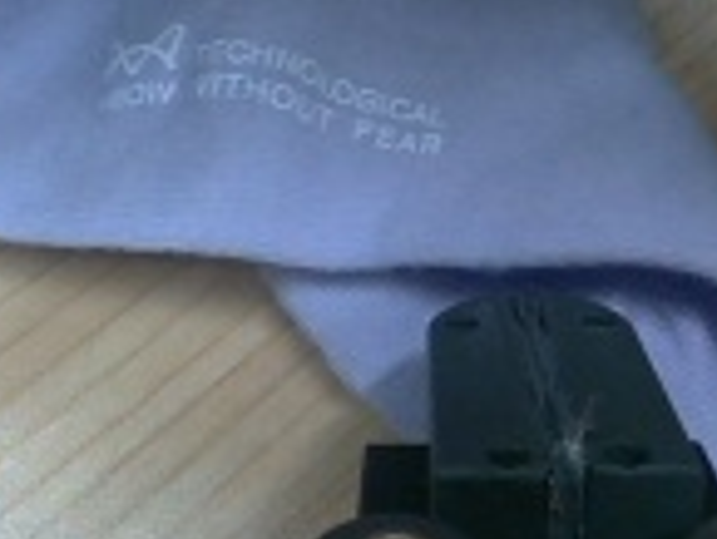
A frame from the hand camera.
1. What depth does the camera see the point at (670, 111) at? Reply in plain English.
Around 11.4 cm.
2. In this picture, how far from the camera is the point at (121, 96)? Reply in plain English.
About 11.7 cm.
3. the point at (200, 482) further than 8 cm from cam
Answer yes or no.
yes
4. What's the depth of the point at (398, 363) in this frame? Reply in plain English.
About 10.0 cm from the camera.
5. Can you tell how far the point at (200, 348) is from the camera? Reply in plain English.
Approximately 12.1 cm.
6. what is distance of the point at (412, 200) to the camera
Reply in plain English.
About 10.8 cm from the camera.
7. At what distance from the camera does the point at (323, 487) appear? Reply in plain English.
11.1 cm, roughly.
